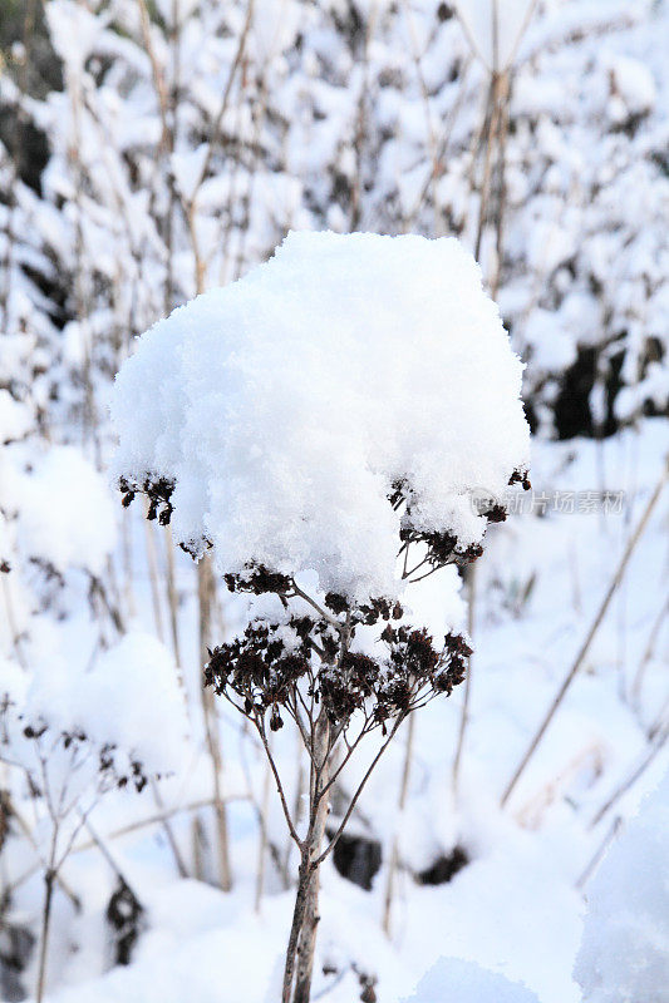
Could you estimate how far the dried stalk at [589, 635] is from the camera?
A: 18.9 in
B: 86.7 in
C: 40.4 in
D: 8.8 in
A
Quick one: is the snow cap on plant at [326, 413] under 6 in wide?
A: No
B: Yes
B
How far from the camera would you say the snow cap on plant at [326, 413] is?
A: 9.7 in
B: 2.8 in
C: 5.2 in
A
